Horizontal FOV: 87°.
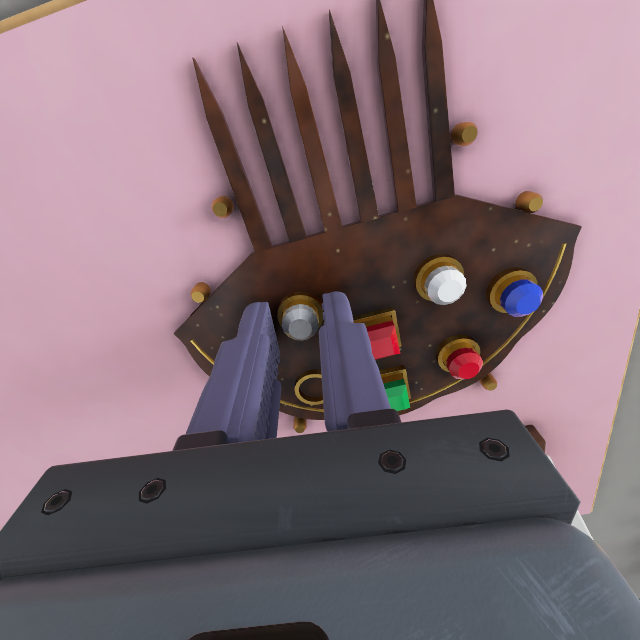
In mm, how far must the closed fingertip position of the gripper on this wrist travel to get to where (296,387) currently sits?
45

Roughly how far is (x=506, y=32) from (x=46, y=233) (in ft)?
0.64

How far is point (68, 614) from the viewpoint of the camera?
0.04 metres

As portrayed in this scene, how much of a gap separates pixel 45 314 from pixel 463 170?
0.667 feet

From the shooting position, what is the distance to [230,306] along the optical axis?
160 millimetres

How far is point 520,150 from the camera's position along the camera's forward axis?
0.440ft

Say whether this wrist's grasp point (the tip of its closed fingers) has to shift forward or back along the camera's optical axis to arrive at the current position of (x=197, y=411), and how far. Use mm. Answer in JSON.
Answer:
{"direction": "back", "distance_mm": 63}

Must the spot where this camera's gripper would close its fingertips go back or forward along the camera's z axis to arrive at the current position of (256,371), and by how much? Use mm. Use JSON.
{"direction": "back", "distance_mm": 49}

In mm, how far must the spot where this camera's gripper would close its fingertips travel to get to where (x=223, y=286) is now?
40

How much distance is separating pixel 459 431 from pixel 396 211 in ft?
0.34

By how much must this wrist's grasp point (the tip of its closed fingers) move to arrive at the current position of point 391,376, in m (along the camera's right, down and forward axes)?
(0.048, 0.029, 0.026)

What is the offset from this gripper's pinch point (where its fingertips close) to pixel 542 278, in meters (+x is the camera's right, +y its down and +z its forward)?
(0.115, -0.022, 0.005)

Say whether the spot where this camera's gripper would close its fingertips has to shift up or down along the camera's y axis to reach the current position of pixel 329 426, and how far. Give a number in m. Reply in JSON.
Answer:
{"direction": "down", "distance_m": 0.025}

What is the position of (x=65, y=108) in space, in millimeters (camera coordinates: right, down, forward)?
(-93, -77, 121)

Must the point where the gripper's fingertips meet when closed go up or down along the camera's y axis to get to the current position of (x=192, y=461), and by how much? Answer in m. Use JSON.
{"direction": "down", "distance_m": 0.025}

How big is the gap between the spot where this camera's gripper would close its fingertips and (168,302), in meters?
0.07

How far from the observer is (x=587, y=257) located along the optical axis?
0.16 meters

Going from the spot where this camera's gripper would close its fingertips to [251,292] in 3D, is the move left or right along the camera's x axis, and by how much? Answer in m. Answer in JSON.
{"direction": "left", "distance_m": 0.023}

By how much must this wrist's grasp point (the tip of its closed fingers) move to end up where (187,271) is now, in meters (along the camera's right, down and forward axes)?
(-0.052, -0.024, 0.001)

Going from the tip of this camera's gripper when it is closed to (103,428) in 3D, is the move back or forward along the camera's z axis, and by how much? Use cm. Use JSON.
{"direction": "forward", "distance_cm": 4.9}
